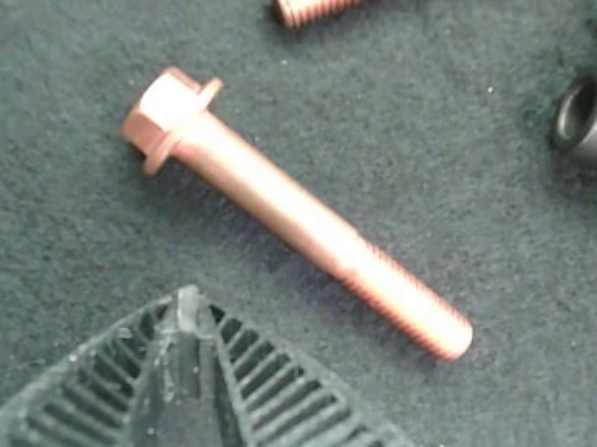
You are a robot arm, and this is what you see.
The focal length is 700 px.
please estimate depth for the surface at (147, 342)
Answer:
11.0 cm.
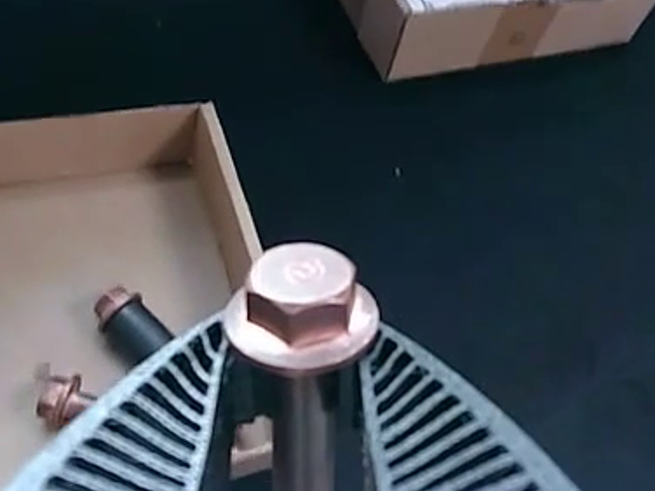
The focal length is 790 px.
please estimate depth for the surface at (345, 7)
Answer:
43.7 cm.
